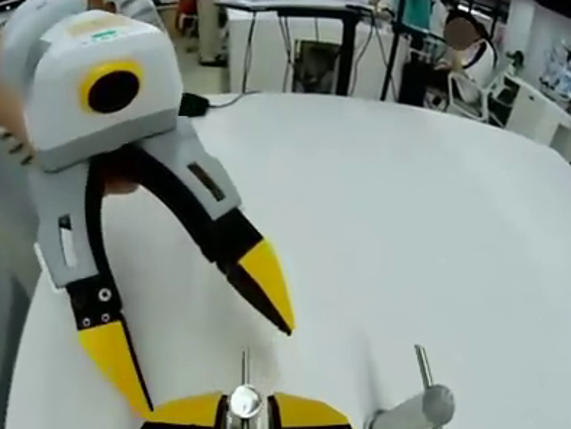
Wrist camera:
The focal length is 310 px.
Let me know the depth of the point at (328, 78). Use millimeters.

2101 mm

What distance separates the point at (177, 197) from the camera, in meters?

0.154 m

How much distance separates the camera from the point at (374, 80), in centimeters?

183.5 cm

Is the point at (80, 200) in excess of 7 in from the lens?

No

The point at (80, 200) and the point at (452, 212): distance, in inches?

13.5 in

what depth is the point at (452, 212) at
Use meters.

0.313 m

